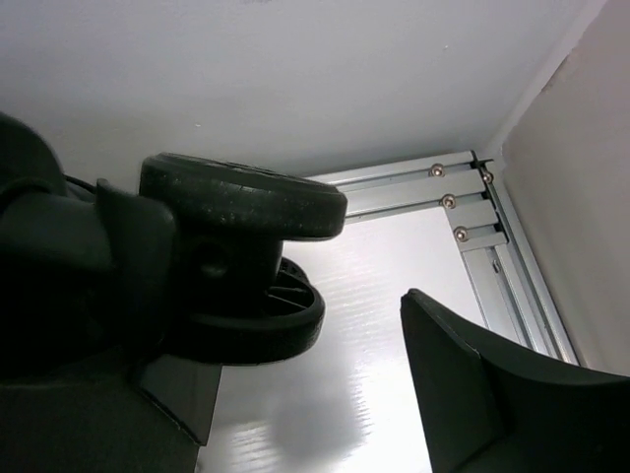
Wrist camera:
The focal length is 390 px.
So how far is the black suitcase wheel at column 241, row 198 from the aluminium rail at column 463, row 206? No need to be exact.
28 centimeters
So how far is pixel column 561, row 284 from pixel column 534, row 67? No need to be exact.
17 centimeters
So how far is pixel column 448, row 134 from pixel column 389, row 340? No need to be exact.
19 centimeters
So how far is pixel column 296, row 426 from pixel column 283, row 156? No need to be exact.
20 centimeters
Please report the distance between the lens and the aluminium rail at column 463, row 206. No need to be exact.
33 centimeters
Pixel column 389, row 340 or the black suitcase wheel at column 241, row 198: which one is nearer the camera?
The black suitcase wheel at column 241, row 198
